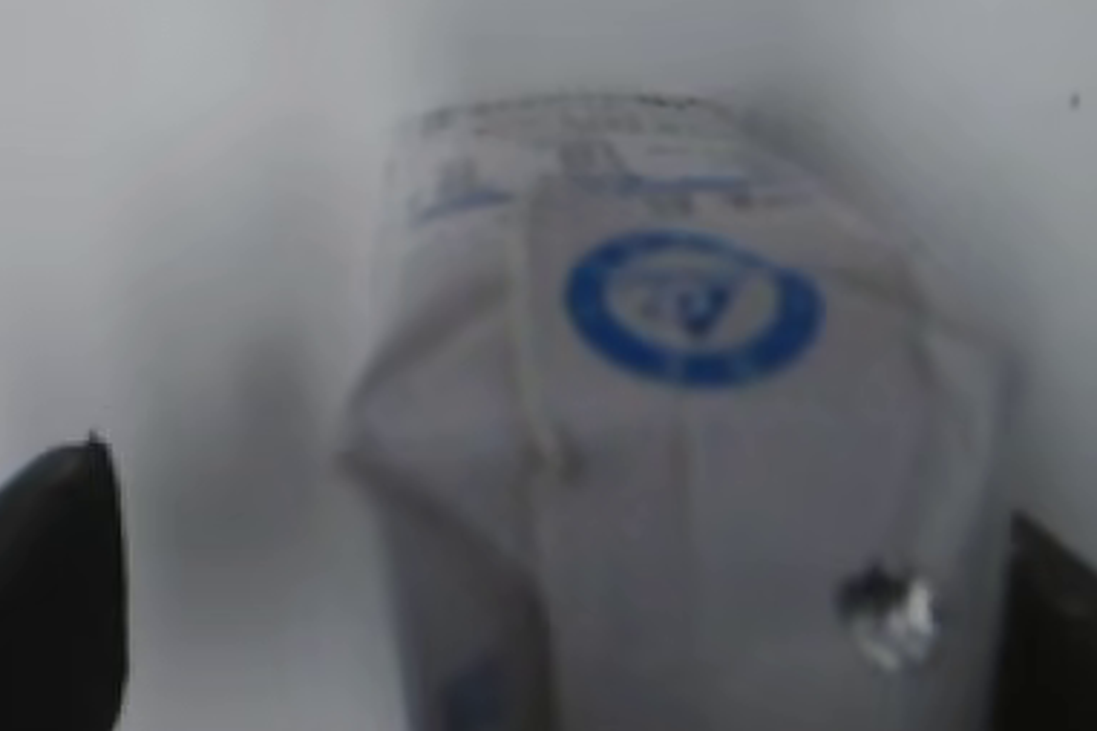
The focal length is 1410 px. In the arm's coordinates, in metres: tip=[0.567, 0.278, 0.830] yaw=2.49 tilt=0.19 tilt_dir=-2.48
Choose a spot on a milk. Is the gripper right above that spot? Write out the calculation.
Milk: at (675, 484)
Going straight down, the gripper lands at: (490, 592)
Error right in the picture ≈ 0.008 m
Error up in the picture ≈ 0.025 m
Picture right, in the arm's axes = (cos(yaw), sin(yaw)) = (cos(2.49), sin(2.49)) = (-0.795, 0.606)
Picture up, in the arm's axes = (-sin(yaw), cos(yaw)) = (-0.606, -0.795)
Move = error right * picture right + error up * picture up = 0.008 * (-0.795, 0.606) + 0.025 * (-0.606, -0.795) = (-0.022, -0.015) m
Target = tip + move = (0.567, 0.278) + (-0.022, -0.015) = (0.545, 0.263) m
Length of the move = sqrt((-0.022)^2 + (-0.015)^2) = 0.027 m
Lined up (within 0.02 m)? 0.027 >= 0.02, so no
